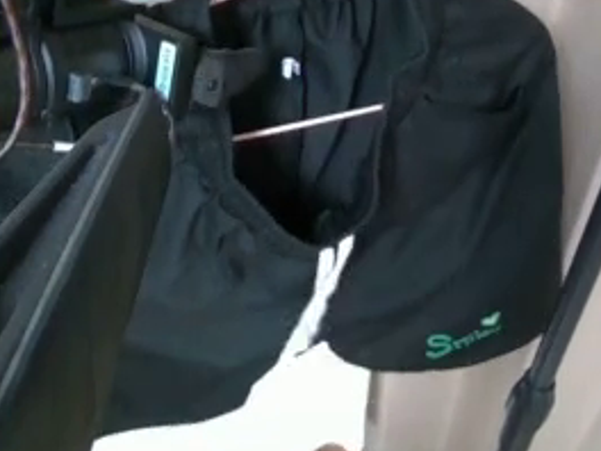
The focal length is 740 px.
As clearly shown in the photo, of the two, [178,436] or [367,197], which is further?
[178,436]

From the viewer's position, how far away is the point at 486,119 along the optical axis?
0.56m

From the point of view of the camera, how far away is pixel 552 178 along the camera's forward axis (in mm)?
627

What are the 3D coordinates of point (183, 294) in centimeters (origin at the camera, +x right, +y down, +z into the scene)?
(-8.7, 5.1, 58.8)

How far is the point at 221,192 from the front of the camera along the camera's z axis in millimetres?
515

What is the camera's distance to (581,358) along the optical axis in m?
0.94

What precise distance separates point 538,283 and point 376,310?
16.8 cm

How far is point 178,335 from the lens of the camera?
2.083 feet

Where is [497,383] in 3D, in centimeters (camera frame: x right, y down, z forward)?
(28.5, 22.5, 105.3)

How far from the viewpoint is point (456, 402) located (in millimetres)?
1190

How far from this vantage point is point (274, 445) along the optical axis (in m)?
0.99

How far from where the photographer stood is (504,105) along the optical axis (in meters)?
0.55

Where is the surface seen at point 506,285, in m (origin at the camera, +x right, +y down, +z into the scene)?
(0.201, 0.058, 0.705)

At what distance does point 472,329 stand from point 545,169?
0.19m

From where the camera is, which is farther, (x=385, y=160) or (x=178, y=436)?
(x=178, y=436)

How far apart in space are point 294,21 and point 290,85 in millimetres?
49

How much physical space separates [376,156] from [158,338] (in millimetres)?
240

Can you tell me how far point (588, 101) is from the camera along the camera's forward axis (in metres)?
0.68

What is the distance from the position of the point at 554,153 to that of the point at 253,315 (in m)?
0.29

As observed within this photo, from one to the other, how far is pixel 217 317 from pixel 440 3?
30.6 cm
